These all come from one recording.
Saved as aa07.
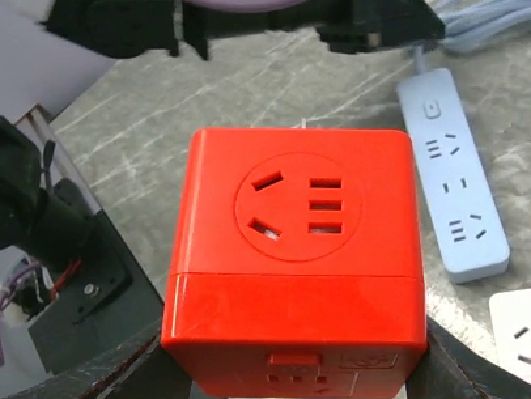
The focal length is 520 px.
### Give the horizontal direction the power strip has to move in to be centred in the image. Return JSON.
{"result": "left"}

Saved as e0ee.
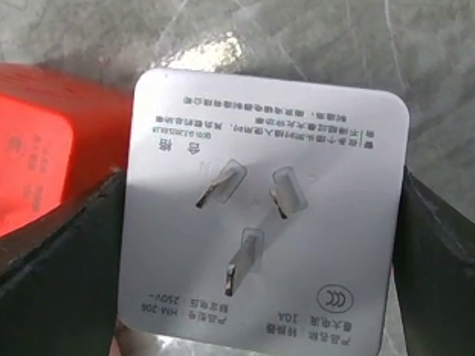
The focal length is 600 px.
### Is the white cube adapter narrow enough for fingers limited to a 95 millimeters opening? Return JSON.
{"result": true}

